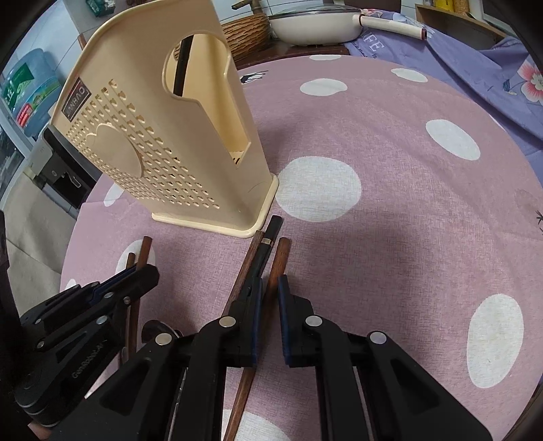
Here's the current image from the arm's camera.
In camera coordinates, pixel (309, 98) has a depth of two hundred thirty-nine millimetres.
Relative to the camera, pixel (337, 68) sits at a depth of two hundred eighty-six millimetres.
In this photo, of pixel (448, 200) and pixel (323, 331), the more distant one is pixel (448, 200).
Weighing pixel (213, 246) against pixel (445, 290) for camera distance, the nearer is pixel (445, 290).
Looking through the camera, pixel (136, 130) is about seventy-five millimetres away.
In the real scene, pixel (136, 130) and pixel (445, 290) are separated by one hundred ninety-five millimetres, point to point.
